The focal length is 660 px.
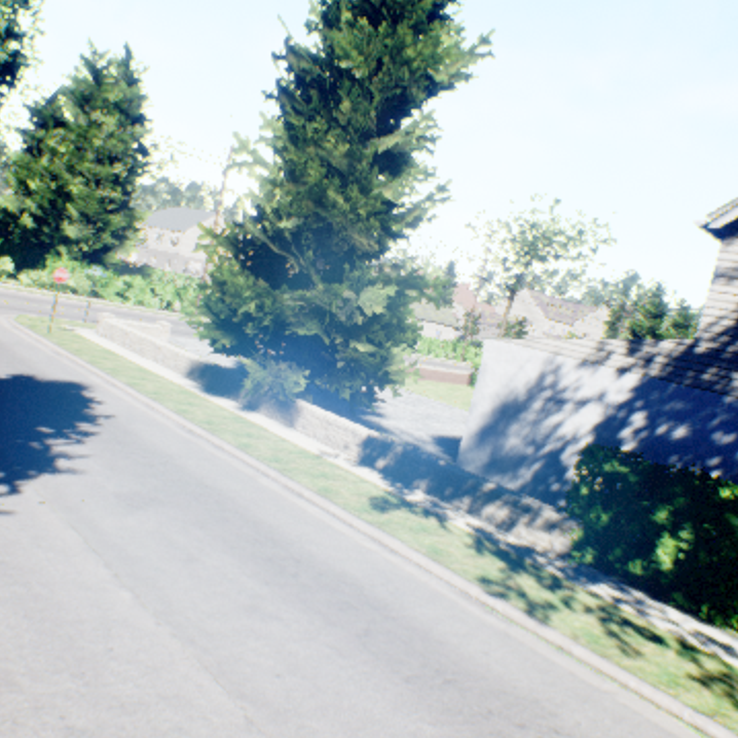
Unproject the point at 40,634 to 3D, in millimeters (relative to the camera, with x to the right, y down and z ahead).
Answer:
(-3037, 2434, 6113)

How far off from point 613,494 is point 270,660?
7.04 metres

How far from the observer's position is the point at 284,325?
18.2 m

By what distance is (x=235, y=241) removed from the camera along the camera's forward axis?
1799 centimetres

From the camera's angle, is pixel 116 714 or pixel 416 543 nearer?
pixel 116 714

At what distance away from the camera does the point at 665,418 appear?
14129mm

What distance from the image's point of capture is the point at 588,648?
841 cm

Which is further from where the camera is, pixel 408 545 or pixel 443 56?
pixel 443 56

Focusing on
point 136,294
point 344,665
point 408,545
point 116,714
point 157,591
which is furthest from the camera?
point 136,294

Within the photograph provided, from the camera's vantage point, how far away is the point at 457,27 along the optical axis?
1719 centimetres

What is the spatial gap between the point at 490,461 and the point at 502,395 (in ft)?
5.61

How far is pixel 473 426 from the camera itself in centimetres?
1739

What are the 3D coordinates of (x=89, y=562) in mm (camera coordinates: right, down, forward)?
(-3249, 2229, 7668)

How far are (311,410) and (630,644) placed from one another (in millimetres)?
9402

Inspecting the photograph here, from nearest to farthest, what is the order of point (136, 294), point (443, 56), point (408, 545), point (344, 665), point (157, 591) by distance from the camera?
point (344, 665)
point (157, 591)
point (408, 545)
point (443, 56)
point (136, 294)

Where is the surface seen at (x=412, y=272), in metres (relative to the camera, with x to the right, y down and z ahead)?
(1.14, -2.60, 17.46)

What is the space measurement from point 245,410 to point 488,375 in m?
6.56

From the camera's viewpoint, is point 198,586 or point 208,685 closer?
point 208,685

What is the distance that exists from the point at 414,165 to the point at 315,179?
145 inches

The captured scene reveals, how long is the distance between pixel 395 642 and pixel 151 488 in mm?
4948

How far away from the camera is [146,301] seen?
42815mm

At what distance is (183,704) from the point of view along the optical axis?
566 centimetres

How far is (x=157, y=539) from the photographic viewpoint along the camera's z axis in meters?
8.70
